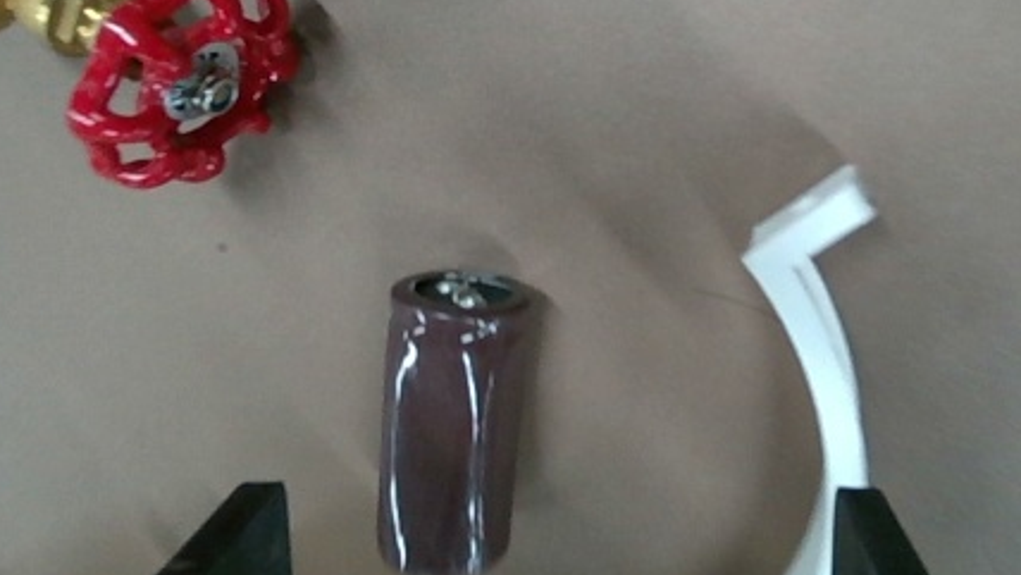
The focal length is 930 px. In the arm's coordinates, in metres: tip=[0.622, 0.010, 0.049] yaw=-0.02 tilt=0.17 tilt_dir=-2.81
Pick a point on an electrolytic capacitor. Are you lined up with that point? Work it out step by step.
Electrolytic capacitor: at (459, 421)
Going straight down, the gripper lands at: (607, 425)
Gap right in the image ~ -0.027 m
Gap up in the image ~ 0.009 m
Image right, in the arm's axes = (cos(yaw), sin(yaw)) = (cos(-0.02), sin(-0.02)) = (1.000, -0.020)
Image up, in the arm's axes = (-sin(yaw), cos(yaw)) = (0.020, 1.000)
Move = gap right * image right + gap up * image up = -0.027 * (1.000, -0.020) + 0.009 * (0.020, 1.000) = (-0.027, 0.010) m
Goal = tip + move = (0.622, 0.010) + (-0.027, 0.010) = (0.595, 0.020) m
Length of the move = sqrt((-0.027)**2 + 0.010**2) = 0.029 m
Lined up (within 0.02 m)? 0.029 >= 0.02, so no
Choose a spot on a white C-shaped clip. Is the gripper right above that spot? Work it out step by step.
White C-shaped clip: at (840, 430)
Going straight down, the gripper lands at: (607, 425)
Gap right in the image ~ 0.051 m
Gap up in the image ~ 0.012 m
Image right, in the arm's axes = (cos(yaw), sin(yaw)) = (cos(-0.02), sin(-0.02)) = (1.000, -0.020)
Image up, in the arm's axes = (-sin(yaw), cos(yaw)) = (0.020, 1.000)
Move = gap right * image right + gap up * image up = 0.051 * (1.000, -0.020) + 0.012 * (0.020, 1.000) = (0.051, 0.011) m
Goal = tip + move = (0.622, 0.010) + (0.051, 0.011) = (0.673, 0.021) m
Length of the move = sqrt(0.051**2 + 0.011**2) = 0.052 m
Lined up (within 0.02 m)? 0.052 >= 0.02, so no
